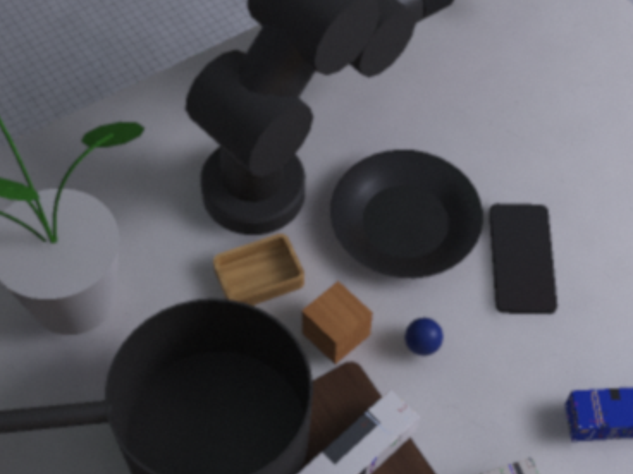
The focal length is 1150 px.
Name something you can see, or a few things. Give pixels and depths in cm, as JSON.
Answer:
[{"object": "tray", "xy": [260, 270], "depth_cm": 130.9}, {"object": "phone", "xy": [522, 260], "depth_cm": 131.6}]

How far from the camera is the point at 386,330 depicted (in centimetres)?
127.5

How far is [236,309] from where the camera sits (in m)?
1.170

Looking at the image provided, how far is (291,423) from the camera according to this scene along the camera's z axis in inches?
47.63

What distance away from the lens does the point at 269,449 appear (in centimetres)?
119.4

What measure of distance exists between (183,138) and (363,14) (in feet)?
1.096

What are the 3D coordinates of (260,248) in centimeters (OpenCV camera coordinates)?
(-6.4, 1.3, 131.5)

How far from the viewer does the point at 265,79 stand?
118.8 centimetres

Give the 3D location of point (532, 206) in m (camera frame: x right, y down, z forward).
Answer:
(0.256, -0.036, 1.355)

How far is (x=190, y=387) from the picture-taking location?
1.230 metres

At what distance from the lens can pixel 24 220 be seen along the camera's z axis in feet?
3.942

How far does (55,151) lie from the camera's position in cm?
139.4
